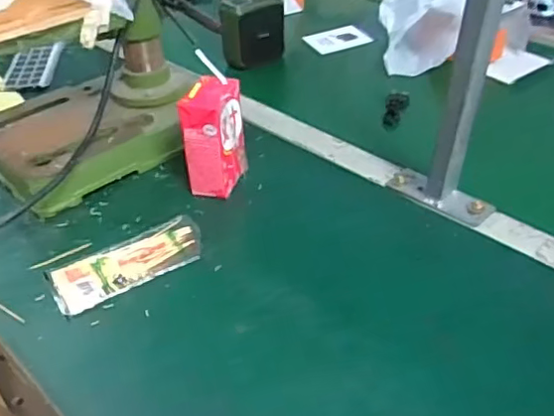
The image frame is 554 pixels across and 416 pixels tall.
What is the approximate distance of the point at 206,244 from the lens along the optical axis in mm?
556

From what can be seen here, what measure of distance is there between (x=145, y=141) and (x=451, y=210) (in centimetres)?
34.2

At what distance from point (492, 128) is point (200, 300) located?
2.531ft

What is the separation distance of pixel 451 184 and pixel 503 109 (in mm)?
520

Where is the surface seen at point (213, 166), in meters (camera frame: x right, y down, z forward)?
(-0.066, -0.038, 0.592)

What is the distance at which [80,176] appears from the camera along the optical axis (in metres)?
0.614

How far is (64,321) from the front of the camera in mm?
481

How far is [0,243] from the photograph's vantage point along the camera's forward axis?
565 mm

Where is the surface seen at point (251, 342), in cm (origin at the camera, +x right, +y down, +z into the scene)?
(-2.1, 11.2, 45.2)

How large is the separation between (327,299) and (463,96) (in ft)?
0.708

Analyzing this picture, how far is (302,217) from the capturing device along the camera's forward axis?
598 mm

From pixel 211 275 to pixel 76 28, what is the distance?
10.54 inches

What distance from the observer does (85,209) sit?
0.610 m

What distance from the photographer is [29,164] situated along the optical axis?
59.7cm

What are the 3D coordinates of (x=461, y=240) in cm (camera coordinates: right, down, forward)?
(17.4, 3.5, 54.6)

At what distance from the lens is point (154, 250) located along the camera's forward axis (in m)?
0.545

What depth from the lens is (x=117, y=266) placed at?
526 millimetres
